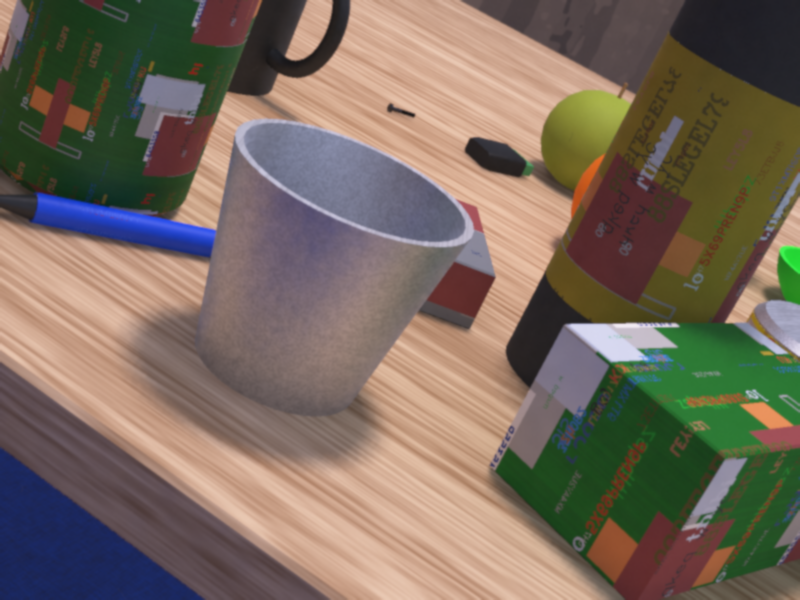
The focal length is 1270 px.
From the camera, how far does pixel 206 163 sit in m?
0.601

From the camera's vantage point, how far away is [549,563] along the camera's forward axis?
41.5 cm

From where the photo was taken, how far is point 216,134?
0.642 meters

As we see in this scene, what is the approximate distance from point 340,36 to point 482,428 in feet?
0.961

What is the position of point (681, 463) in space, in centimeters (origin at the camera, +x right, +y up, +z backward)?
(8.8, -5.1, -39.9)

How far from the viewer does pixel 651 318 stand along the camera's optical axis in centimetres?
50.1

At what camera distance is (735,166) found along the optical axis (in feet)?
1.559

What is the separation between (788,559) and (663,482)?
110mm

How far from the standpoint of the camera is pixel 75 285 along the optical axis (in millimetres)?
447

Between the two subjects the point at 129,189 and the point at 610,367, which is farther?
the point at 129,189

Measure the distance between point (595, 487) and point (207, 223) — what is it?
0.692ft

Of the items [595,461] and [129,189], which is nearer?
[595,461]

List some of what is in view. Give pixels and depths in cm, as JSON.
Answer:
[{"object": "marker", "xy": [110, 223], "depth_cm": 48.2}, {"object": "cup", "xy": [316, 268], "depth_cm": 39.7}]

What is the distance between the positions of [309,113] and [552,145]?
6.43 inches

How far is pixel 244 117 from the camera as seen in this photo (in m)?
0.684

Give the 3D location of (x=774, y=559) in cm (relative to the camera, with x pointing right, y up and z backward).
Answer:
(13.9, -9.6, -47.3)

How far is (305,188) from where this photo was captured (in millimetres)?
464

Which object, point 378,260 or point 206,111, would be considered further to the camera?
point 206,111
